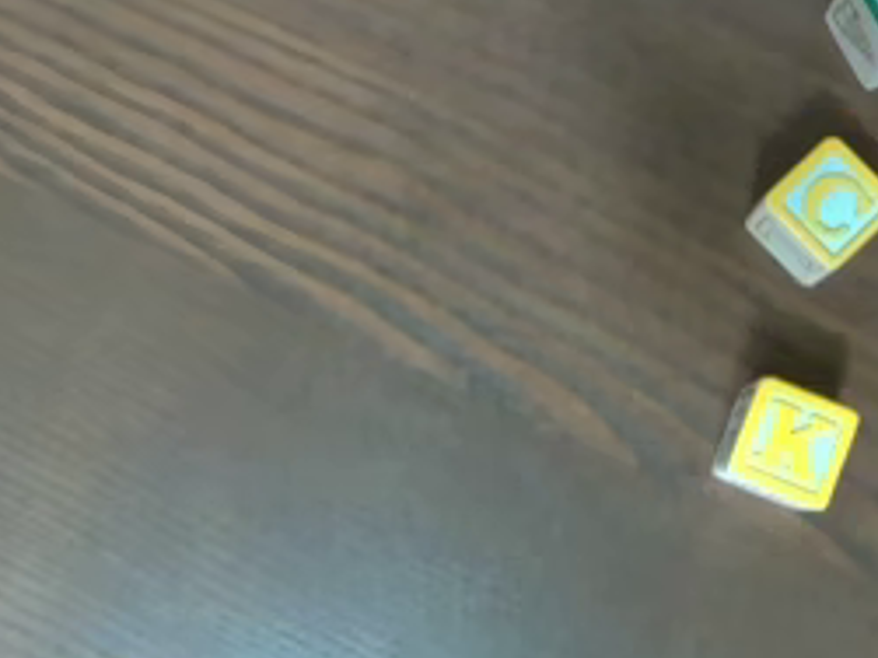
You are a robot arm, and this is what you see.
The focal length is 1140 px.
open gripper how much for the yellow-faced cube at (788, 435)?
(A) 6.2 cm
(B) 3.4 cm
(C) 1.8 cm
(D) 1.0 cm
B
